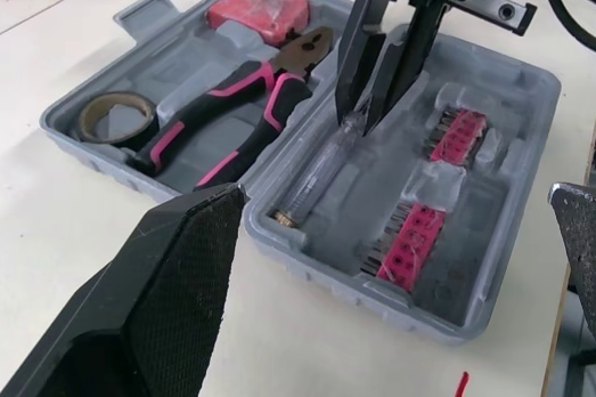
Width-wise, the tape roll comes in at 4.1 centimeters.
